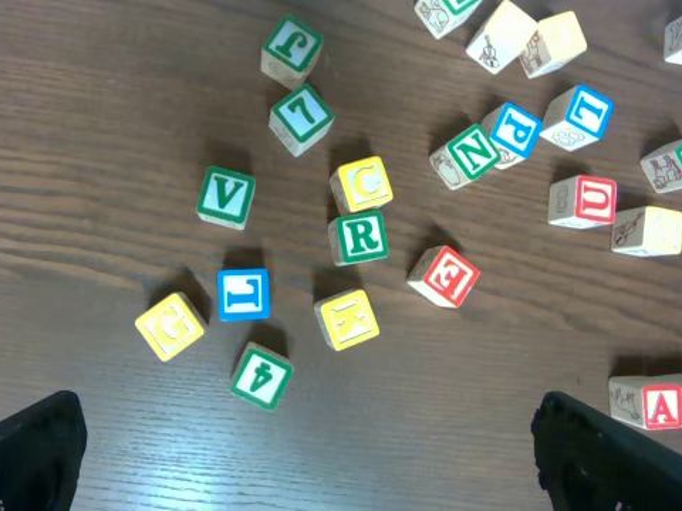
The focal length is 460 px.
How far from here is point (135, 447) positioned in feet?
0.924

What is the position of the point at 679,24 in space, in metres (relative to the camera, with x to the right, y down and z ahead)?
(0.259, -0.177, 0.373)

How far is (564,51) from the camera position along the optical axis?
1.084ft

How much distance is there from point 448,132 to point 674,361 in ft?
0.799

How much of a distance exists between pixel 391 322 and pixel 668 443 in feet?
0.758

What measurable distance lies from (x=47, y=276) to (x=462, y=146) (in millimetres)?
280

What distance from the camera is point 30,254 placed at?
0.277m

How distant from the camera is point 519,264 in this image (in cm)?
34.5

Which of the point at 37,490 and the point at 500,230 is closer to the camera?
the point at 37,490

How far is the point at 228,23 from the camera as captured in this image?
31.5cm

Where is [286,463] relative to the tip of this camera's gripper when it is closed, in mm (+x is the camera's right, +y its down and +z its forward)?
(-28, 103, 206)

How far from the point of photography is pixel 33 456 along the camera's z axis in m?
0.078

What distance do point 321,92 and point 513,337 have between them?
22.1 centimetres

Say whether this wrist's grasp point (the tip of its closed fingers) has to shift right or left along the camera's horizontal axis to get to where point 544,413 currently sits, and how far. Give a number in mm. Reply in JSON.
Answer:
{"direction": "right", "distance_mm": 48}

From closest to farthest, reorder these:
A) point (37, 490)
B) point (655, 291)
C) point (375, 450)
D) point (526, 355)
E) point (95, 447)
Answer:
1. point (37, 490)
2. point (95, 447)
3. point (375, 450)
4. point (526, 355)
5. point (655, 291)

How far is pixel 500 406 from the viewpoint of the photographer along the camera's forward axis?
335 millimetres

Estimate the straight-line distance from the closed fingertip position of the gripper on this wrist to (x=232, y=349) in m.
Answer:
0.216

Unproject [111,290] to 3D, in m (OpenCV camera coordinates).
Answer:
(-0.148, 0.022, 0.286)

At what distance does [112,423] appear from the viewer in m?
0.280

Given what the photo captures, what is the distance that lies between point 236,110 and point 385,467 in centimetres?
26.4

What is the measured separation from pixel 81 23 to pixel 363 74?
195 mm

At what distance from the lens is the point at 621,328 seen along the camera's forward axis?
0.359 metres

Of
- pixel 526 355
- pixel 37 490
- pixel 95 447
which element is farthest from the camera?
pixel 526 355

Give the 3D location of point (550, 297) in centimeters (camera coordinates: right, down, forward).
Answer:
(15.2, 3.1, 34.9)

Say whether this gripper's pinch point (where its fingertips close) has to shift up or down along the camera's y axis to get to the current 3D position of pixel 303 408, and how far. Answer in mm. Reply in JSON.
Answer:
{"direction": "down", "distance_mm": 68}

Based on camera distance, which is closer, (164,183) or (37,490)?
(37,490)

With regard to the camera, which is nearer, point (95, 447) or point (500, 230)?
point (95, 447)
